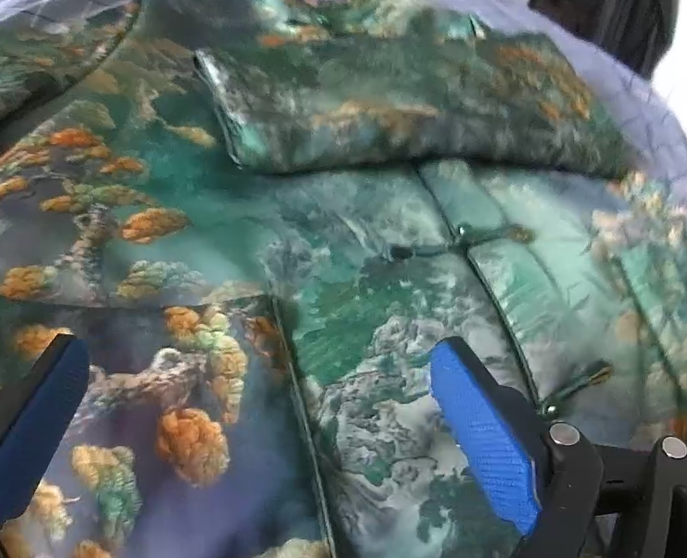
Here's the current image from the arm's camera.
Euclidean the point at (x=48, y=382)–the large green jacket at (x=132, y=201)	13.1 centimeters
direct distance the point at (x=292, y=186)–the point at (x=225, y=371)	10.4 centimeters
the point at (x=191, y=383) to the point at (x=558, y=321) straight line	16.7 centimeters
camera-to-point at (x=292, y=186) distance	21.8 centimeters
